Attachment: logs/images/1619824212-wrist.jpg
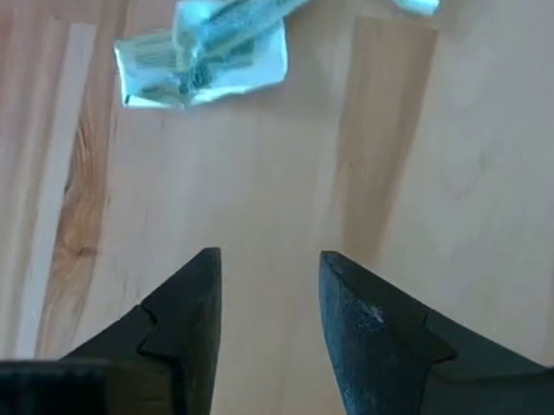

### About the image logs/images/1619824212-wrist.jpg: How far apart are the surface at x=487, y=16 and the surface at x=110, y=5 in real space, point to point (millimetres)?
roughly 139 millimetres

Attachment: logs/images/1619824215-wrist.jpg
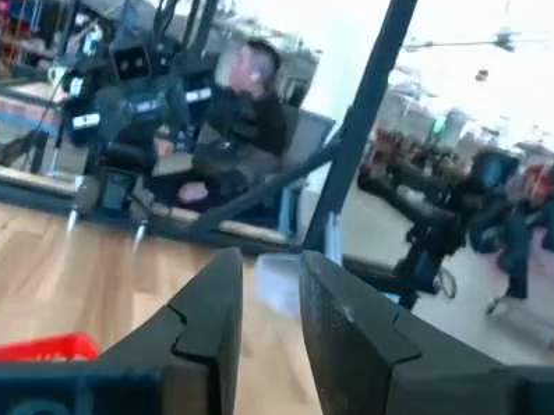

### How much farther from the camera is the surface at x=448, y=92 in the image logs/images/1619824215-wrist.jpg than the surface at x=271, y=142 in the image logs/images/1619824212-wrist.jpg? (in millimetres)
3777 millimetres

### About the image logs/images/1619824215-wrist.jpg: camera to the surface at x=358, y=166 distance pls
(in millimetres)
roughly 760 millimetres

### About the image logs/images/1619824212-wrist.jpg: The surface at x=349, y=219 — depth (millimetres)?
roughly 163 millimetres

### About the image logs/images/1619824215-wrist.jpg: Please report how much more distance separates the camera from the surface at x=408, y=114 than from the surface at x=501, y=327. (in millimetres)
roughly 1005 millimetres

